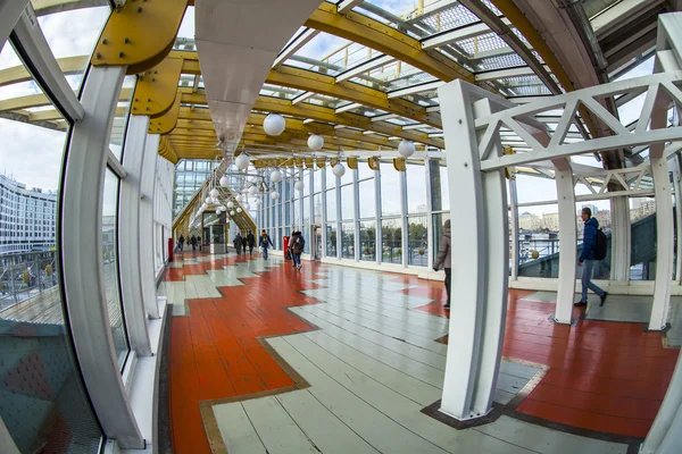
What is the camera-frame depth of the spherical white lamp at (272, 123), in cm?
413.7
